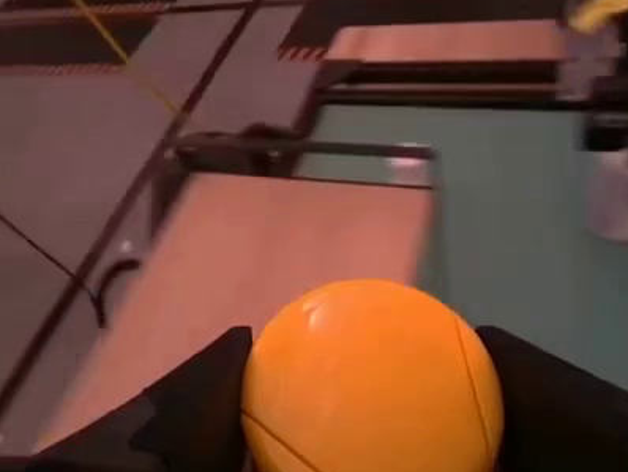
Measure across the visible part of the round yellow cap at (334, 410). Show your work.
Physical span ≈ 4.4 cm
Endpoints: (243, 410), (502, 410)
Apparent span = 502 − 243 = 259 px
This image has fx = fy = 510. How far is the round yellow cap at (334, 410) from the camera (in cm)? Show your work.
Depth = focal length × physical span ÷ apparent span = 510 × 4.4 ÷ 259 = 8.7 cm
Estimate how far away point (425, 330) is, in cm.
8.9
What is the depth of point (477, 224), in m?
0.507
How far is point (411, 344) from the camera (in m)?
0.086
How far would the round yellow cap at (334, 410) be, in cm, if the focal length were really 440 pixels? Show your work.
Depth = focal length × physical span ÷ apparent span = 440 × 4.4 ÷ 259 = 7.5 cm
